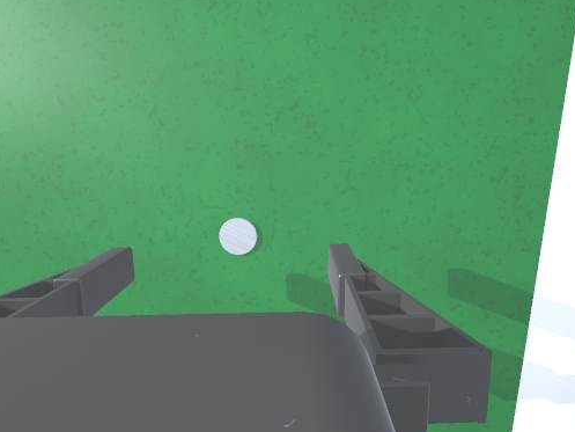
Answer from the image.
**left/right + up/down from the gripper axis to point (211, 114)
(in centimeters) A rough figure will do. Don't use digits.**
Left: two centimetres and up: eight centimetres

**How far must the jaws travel forward to reach the level of point (228, 28) in centimeters? A rough figure will do. Don't use digits.**
Four centimetres

**How far should you strafe to line up with point (155, 188) in centimeters? A rough figure will do. Don't use digits.**
Left: six centimetres

